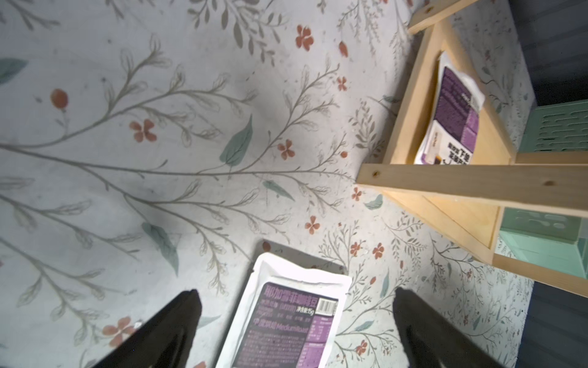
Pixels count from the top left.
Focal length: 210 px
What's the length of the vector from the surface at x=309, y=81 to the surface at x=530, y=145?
They're about 505 mm apart.
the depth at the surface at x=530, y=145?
The surface at x=530, y=145 sits about 397 mm away.
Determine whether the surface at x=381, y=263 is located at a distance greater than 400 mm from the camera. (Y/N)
N
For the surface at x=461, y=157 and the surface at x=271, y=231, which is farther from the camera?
The farther one is the surface at x=461, y=157.
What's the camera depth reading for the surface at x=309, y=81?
Maybe 159 mm.
